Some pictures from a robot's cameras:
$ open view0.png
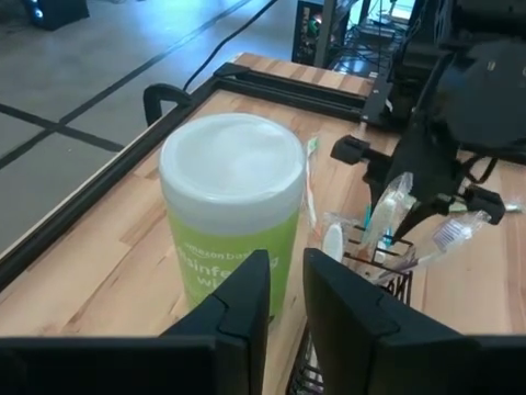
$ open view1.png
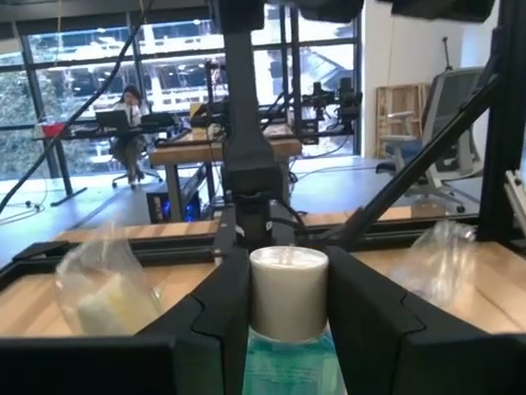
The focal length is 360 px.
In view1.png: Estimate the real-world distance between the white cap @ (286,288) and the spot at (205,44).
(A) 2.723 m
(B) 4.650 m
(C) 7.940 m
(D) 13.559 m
B

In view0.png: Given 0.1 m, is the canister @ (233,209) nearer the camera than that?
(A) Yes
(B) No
B

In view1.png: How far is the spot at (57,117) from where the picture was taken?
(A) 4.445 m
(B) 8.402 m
A

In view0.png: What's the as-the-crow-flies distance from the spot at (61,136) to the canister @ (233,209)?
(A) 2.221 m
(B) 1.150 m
A

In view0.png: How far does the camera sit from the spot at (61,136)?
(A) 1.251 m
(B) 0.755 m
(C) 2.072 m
C

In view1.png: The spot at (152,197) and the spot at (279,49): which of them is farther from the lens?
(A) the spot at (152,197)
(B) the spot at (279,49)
B

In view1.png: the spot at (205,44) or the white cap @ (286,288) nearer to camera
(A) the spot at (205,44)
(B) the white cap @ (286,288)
B

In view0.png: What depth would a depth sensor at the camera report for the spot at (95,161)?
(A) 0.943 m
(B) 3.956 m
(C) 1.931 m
C

